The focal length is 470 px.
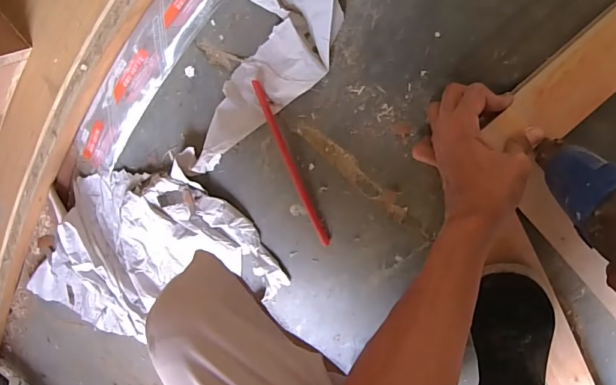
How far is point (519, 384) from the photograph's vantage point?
0.428 meters

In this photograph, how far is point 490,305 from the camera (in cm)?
48.0

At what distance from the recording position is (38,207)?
565mm

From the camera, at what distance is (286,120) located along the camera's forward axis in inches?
18.71

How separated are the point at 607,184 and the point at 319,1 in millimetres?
288

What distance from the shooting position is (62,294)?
2.152ft

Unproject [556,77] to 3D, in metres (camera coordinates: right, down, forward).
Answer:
(0.220, -0.107, 0.367)

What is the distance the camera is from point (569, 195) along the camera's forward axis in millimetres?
286

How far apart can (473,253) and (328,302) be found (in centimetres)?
25.9

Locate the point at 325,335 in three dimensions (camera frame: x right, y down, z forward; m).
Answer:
(0.018, 0.185, 0.585)

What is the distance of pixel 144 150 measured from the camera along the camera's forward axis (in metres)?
0.526

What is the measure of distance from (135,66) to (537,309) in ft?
1.710

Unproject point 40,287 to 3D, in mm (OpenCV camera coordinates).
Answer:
(-448, 145, 655)

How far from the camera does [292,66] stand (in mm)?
438

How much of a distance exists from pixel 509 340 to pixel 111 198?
50.8 centimetres

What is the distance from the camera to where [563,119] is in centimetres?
37.9
